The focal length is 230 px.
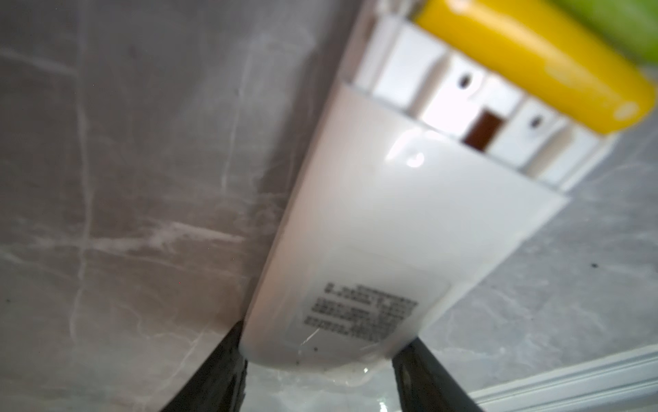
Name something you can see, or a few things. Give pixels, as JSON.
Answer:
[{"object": "small remote", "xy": [374, 232]}]

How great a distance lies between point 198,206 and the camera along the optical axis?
6.7cm

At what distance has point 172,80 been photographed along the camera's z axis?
51 mm

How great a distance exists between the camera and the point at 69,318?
9.6 cm

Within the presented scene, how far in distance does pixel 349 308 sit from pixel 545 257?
0.068 m

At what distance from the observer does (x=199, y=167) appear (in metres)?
0.061

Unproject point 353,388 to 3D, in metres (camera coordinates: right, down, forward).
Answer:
(0.018, 0.095, 0.125)

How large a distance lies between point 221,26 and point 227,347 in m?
0.081

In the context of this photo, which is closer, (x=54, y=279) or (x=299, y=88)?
(x=299, y=88)

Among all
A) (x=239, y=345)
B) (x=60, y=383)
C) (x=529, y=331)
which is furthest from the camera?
(x=60, y=383)

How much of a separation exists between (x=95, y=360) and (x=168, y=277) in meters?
0.081

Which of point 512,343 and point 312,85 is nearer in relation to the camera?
point 312,85

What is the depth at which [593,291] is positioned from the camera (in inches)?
3.31

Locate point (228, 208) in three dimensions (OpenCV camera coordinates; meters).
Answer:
(-0.027, 0.002, 0.068)

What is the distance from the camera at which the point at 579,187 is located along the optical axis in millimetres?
63

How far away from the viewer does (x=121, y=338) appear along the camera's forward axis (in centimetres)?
10.3

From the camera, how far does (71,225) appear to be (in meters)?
0.071

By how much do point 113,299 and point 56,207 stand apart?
0.041 metres
